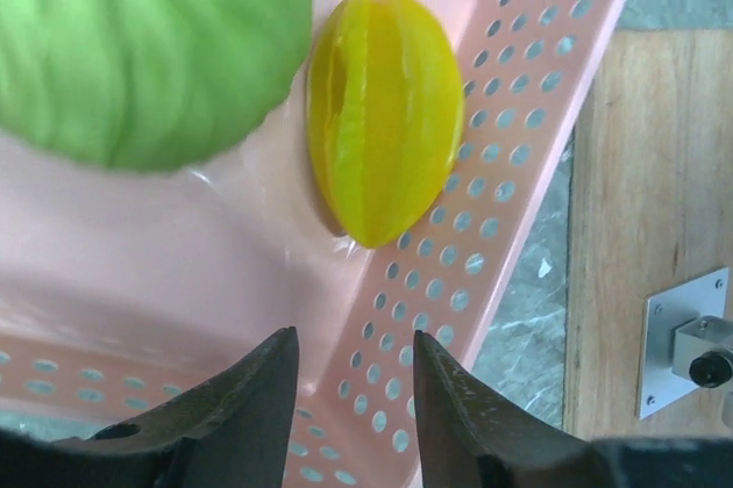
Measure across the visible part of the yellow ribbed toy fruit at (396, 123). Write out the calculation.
Physical size ≈ 6.1 cm
Endpoints: (308, 123), (462, 123)
Apparent size = 462 − 308 = 154 px
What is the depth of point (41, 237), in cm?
17.9
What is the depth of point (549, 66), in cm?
18.7
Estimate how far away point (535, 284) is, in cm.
31.1
